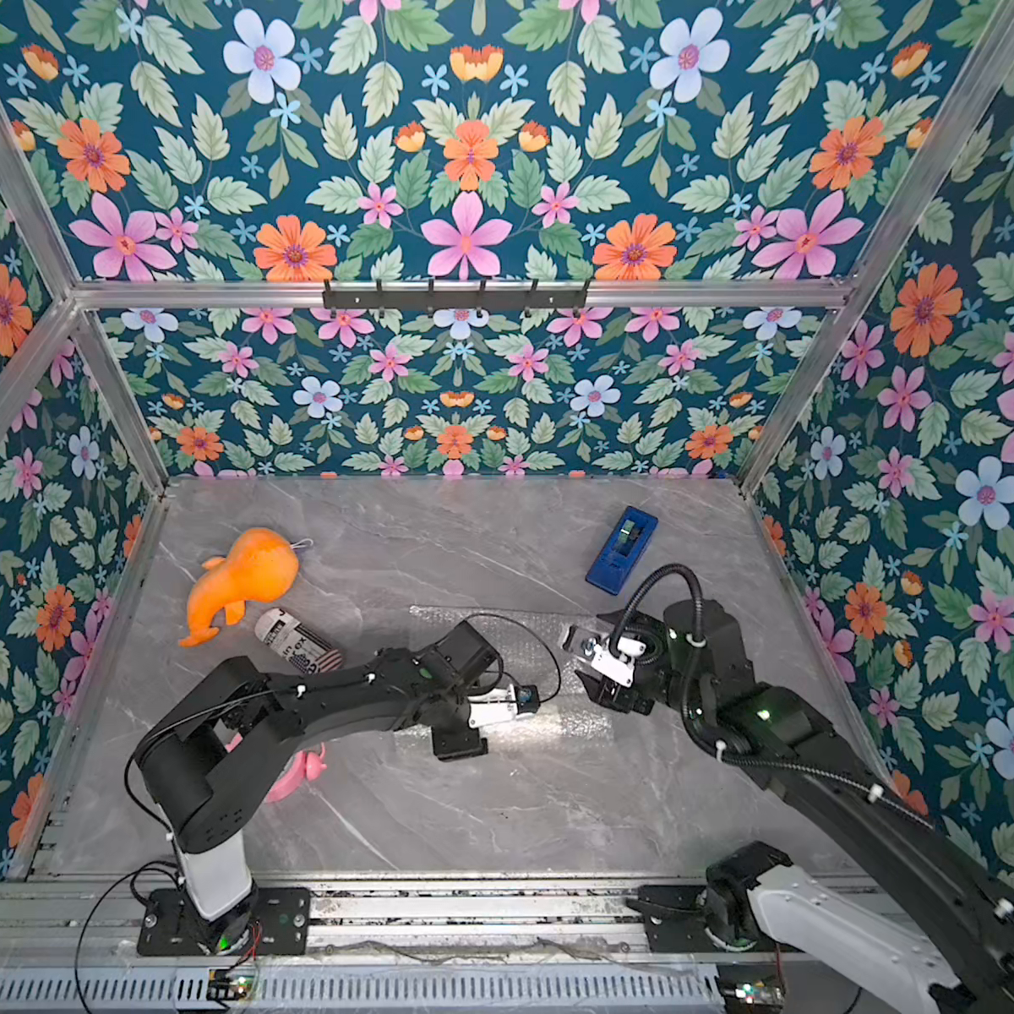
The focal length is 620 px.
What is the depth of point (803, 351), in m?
1.05
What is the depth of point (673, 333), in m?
1.02
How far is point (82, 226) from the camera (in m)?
0.88
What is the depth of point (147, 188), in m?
0.84
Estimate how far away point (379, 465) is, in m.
1.24
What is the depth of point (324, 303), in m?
0.94
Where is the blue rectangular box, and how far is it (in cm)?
(618, 558), 104.1 cm
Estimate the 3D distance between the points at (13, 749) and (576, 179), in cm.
109.8
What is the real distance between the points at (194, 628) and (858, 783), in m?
0.87
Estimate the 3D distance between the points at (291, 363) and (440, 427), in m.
0.30
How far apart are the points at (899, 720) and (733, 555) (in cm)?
34.3
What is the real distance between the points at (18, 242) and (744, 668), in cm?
106.1
